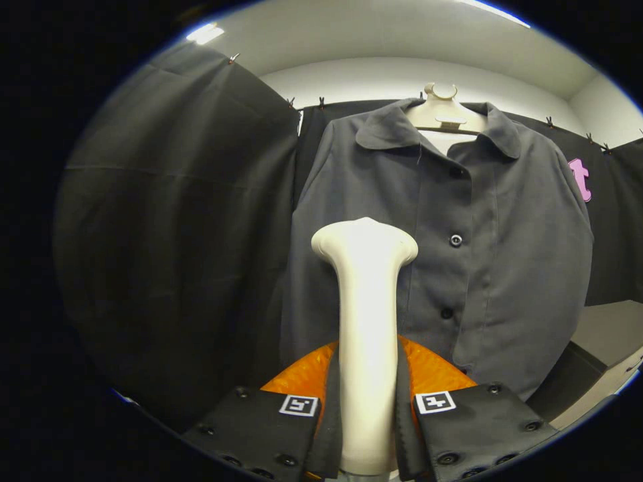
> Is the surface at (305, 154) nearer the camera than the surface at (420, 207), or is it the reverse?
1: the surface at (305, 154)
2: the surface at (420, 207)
2
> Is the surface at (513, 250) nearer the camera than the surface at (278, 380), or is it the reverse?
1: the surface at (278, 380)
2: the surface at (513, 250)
1
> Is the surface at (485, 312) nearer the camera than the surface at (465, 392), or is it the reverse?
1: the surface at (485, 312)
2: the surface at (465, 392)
2
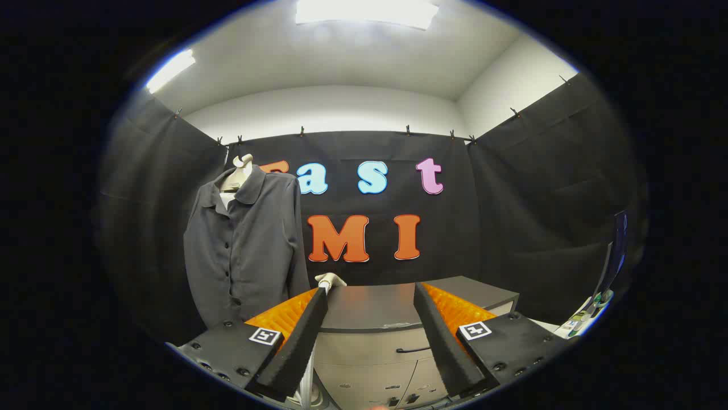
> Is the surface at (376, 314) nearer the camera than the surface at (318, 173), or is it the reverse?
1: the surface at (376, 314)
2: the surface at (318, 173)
1
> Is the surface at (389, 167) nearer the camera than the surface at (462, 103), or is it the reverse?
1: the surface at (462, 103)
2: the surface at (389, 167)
2
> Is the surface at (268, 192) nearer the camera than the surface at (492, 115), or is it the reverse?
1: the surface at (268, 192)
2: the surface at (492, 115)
1
